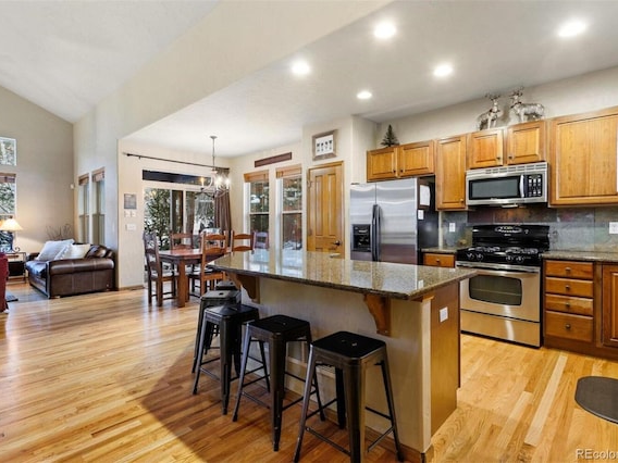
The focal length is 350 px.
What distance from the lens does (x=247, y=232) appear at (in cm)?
774

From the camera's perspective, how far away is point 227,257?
3040 mm

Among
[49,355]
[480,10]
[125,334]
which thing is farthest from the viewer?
[125,334]

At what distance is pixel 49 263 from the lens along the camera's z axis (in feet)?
18.0

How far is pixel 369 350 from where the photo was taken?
1697 mm

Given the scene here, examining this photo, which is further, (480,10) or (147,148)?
(147,148)

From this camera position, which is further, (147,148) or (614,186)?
(147,148)

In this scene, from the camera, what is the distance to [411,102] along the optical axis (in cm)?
425

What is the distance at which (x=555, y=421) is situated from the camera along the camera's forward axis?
2167 millimetres

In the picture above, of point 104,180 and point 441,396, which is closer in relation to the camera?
point 441,396

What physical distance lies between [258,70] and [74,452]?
3.24 m

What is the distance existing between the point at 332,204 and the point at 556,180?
2.52 meters

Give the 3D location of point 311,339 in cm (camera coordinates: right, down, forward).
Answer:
(2, 68, 222)

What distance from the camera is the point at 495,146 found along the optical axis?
3.85 m

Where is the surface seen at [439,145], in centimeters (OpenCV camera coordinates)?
(155, -103, 426)

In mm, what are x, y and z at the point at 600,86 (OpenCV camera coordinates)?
(2802, -1401, 3495)

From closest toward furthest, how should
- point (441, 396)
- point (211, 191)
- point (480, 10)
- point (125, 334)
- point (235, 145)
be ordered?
point (441, 396)
point (480, 10)
point (125, 334)
point (235, 145)
point (211, 191)

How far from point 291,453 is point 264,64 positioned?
3.11 m

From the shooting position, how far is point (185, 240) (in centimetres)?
677

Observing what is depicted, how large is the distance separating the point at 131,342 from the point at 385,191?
325 centimetres

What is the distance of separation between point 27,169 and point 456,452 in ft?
31.4

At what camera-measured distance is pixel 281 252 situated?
3275 millimetres

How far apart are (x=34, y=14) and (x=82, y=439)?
17.7 ft
